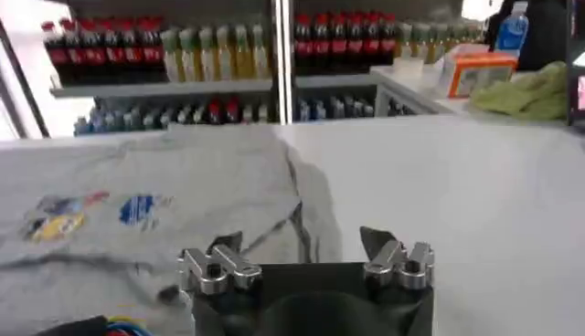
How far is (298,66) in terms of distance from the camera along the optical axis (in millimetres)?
1285

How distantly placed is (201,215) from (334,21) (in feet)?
3.822

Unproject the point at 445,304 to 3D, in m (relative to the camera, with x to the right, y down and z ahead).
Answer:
(0.113, 0.098, 0.226)

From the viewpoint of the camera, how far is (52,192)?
37.4cm

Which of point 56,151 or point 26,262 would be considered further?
point 56,151

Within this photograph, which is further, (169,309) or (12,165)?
(12,165)

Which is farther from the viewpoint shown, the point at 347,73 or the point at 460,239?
the point at 347,73

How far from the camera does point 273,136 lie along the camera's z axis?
52.1 cm

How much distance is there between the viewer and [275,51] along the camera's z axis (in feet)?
3.719

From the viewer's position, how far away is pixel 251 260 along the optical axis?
0.882 feet

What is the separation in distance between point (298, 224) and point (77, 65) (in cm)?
133.4

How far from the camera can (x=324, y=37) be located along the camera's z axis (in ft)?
4.041

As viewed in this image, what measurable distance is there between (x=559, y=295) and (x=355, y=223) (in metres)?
0.169

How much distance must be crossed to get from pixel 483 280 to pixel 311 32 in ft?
3.889

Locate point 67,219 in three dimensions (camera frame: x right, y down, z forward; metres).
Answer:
(-0.247, 0.049, 0.323)

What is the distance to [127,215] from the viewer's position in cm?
33.0

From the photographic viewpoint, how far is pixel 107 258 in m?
0.271

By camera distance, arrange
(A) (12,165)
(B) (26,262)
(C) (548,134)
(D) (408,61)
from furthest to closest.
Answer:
(D) (408,61)
(C) (548,134)
(A) (12,165)
(B) (26,262)

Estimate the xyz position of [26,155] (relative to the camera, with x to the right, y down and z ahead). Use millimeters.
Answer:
(-427, -29, 473)

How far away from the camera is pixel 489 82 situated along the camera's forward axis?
0.726 metres

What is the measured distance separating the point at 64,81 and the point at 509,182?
1.530m

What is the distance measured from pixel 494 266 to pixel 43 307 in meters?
0.365

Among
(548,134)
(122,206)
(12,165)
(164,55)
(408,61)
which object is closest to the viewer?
(122,206)
